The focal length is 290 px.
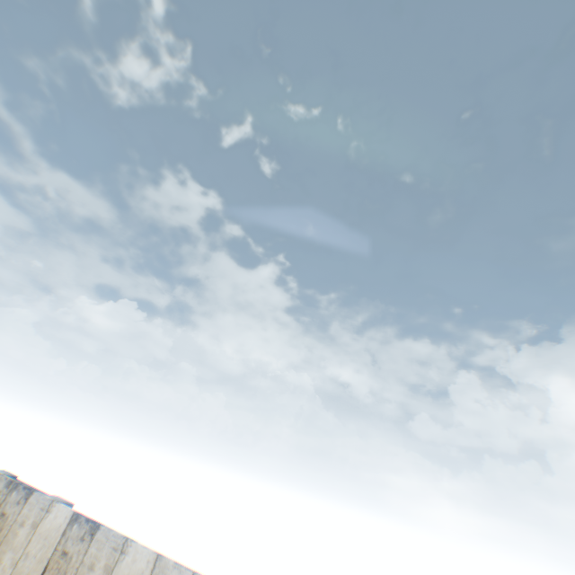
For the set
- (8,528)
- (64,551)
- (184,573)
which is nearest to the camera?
(184,573)

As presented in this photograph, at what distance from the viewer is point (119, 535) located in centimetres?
812

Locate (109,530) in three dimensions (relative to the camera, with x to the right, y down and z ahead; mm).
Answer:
(-5156, 7027, 8312)

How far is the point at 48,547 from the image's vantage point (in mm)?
8656

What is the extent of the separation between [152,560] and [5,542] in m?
5.97

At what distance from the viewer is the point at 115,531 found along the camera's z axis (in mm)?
8266

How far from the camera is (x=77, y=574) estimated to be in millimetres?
7891

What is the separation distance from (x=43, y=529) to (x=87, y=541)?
6.68 ft

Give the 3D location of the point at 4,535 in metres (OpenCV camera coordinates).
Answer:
(-9.32, 8.14, 9.45)

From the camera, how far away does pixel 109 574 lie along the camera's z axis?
7.61 m

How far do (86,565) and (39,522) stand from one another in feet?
9.06

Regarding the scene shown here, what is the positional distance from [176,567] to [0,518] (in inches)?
302

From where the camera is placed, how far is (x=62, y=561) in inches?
325

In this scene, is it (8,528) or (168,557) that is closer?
(168,557)

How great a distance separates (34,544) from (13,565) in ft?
2.38

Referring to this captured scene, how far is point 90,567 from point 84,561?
28cm

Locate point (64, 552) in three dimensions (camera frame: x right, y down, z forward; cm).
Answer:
(-651, 774, 838)

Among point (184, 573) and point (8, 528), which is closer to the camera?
point (184, 573)

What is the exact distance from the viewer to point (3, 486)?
1071 centimetres

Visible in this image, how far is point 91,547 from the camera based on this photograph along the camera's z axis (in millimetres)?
8203

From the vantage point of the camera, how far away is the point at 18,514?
9734mm

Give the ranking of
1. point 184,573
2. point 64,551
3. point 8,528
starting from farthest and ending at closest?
point 8,528 > point 64,551 > point 184,573
